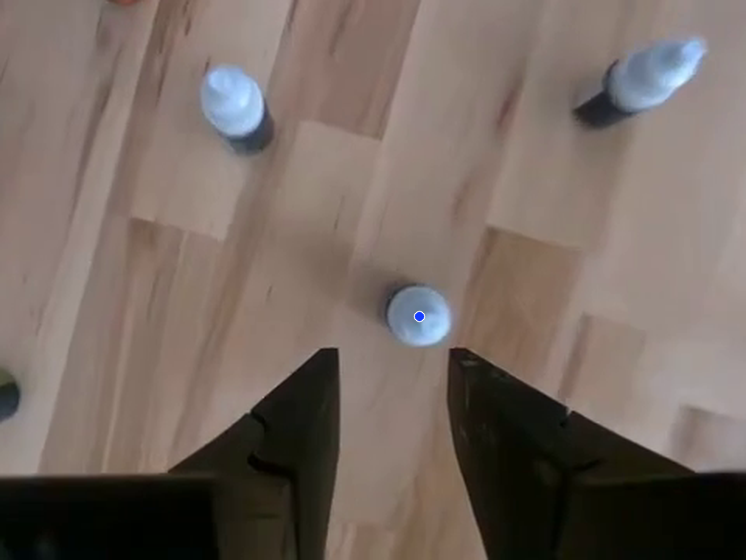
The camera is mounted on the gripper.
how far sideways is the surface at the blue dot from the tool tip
Right: 0.9 cm.
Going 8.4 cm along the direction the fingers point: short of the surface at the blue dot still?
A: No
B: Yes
A
